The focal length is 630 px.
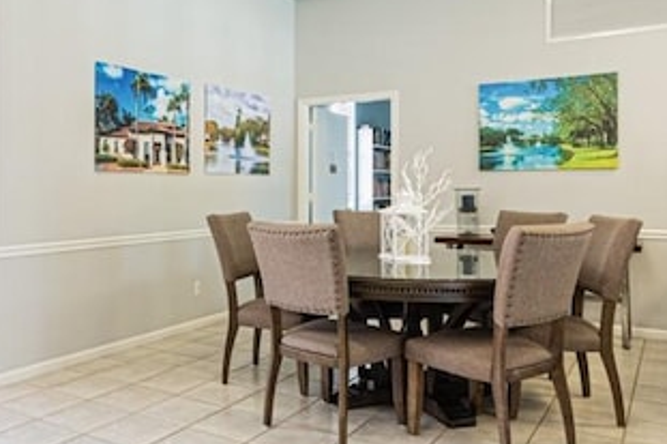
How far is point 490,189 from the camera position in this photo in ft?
20.1

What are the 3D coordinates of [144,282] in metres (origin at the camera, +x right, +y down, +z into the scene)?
(-1.52, 0.48, 4.85)

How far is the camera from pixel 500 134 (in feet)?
19.8

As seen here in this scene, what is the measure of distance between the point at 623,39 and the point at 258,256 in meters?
3.98

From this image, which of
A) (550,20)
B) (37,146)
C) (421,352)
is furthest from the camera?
(550,20)

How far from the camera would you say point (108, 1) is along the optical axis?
172 inches

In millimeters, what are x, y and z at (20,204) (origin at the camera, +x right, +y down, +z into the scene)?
(-2021, -108, 3775)

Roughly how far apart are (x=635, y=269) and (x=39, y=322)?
4693mm

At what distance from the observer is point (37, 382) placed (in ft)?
12.5

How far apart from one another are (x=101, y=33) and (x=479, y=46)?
11.4 ft

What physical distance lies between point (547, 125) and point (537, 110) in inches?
6.4

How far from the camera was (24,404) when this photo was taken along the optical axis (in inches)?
135

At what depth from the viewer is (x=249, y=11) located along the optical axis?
6109 mm

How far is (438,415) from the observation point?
3457 millimetres

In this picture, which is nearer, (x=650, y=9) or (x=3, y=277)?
(x=3, y=277)

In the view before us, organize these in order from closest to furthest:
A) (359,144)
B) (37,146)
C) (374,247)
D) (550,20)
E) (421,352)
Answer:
(421,352) < (37,146) < (374,247) < (550,20) < (359,144)

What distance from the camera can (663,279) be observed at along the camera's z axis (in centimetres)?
558

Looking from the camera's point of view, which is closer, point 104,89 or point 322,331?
point 322,331

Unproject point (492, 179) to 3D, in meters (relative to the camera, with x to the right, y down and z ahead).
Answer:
(1.41, -0.41, 6.10)

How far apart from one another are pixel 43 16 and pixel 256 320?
244 cm

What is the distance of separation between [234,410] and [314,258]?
109 cm

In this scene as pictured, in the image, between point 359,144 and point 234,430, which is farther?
point 359,144

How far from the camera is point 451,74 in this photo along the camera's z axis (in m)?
6.19
